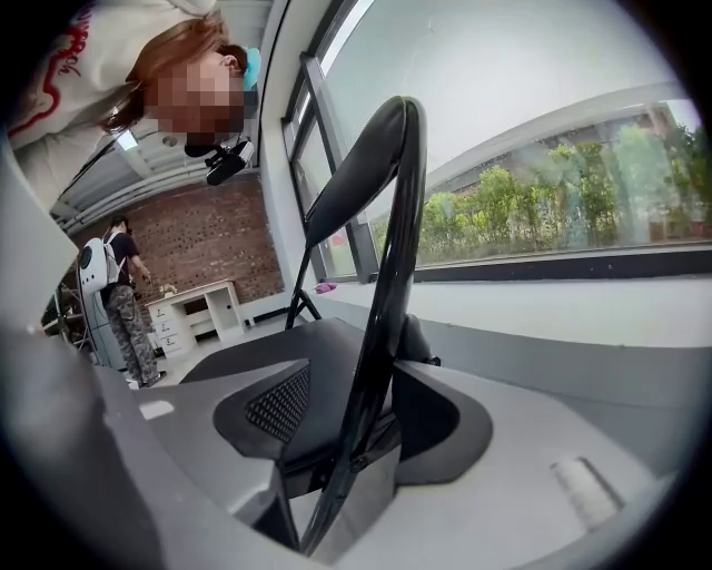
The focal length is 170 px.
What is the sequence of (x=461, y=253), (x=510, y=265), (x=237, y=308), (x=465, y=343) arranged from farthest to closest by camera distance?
1. (x=237, y=308)
2. (x=461, y=253)
3. (x=510, y=265)
4. (x=465, y=343)

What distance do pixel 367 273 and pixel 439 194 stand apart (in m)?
0.55

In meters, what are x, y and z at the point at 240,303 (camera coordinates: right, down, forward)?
(-1.731, 0.353, 2.300)

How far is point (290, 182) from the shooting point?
5.375ft

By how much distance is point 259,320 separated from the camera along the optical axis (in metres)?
2.36

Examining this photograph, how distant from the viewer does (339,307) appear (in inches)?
28.16

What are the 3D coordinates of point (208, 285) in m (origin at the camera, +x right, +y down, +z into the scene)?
(-1.746, 0.062, 1.664)

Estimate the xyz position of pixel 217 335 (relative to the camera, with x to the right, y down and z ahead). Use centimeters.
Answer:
(-198.7, 80.8, 200.6)

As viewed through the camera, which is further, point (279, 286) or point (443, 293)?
point (279, 286)

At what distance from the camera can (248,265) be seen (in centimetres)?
236.6

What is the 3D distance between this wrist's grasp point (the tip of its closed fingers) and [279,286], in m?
2.77

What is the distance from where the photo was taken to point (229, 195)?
7.130ft

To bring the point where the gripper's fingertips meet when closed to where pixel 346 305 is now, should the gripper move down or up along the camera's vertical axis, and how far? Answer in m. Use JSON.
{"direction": "down", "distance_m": 0.045}

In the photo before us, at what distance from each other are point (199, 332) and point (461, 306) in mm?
2986

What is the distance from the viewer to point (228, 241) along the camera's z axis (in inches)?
86.95

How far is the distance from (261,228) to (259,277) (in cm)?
78.9

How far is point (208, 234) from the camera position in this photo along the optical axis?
2.05m

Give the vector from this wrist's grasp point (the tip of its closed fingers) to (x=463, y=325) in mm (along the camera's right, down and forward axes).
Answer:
(209, 30, 166)

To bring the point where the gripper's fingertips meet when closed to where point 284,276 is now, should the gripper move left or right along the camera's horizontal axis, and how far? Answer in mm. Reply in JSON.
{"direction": "left", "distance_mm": 986}

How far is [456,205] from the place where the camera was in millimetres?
529

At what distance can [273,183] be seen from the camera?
5.057 feet

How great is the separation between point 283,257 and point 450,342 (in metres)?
1.91

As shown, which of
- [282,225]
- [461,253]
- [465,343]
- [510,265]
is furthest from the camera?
[282,225]

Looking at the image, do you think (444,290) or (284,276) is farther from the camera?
(284,276)

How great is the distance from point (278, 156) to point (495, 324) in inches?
88.92

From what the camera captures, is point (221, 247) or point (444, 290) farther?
point (221, 247)

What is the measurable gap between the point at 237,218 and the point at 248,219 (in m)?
0.18
